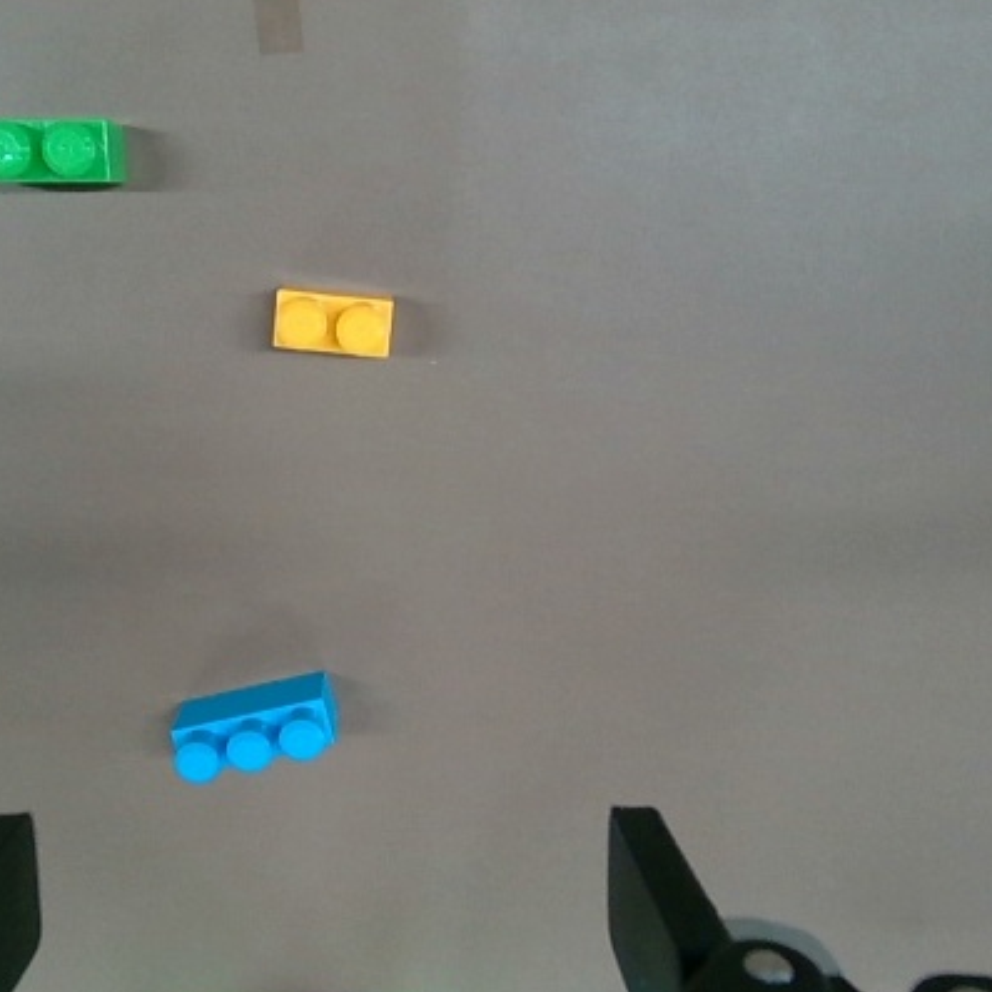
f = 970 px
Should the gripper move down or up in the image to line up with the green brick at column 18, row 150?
up
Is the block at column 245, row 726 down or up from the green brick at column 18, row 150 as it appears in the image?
down
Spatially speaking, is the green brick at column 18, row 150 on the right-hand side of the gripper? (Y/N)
N
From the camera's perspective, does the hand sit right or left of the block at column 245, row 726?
right
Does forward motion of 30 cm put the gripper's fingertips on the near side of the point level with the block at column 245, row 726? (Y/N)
Y
